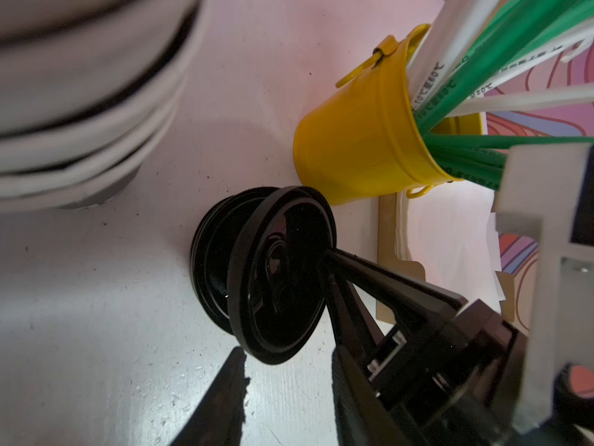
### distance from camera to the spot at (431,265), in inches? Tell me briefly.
Maybe 11.0 inches.

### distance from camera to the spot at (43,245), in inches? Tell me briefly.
Maybe 5.2 inches.

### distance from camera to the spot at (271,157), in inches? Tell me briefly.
Maybe 8.7 inches.

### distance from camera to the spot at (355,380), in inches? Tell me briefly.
Maybe 3.0 inches.

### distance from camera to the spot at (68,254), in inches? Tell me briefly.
Maybe 5.4 inches.

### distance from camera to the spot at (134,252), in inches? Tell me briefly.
Maybe 6.1 inches.

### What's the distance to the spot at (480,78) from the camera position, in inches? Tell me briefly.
Estimated at 4.3 inches.

